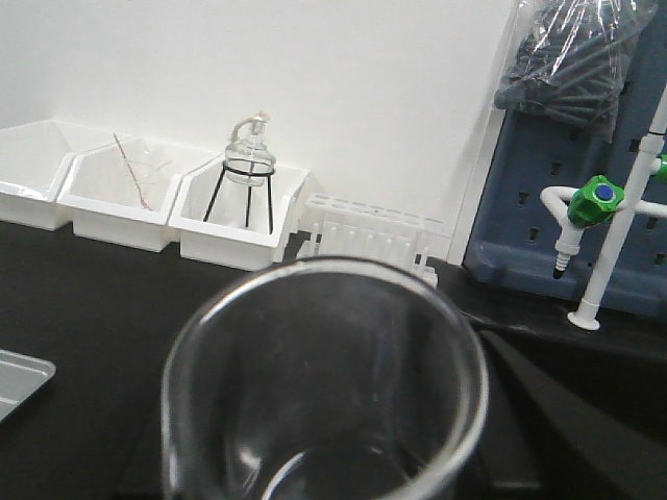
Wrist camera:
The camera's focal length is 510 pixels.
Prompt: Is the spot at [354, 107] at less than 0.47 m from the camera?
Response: no

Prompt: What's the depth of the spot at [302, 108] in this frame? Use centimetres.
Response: about 88.2 cm

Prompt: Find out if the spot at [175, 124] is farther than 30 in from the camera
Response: yes

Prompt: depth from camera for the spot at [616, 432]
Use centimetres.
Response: about 7.9 cm

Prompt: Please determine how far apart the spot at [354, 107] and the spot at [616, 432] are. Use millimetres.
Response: about 830 mm

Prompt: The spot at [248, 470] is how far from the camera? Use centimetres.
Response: about 11.1 cm

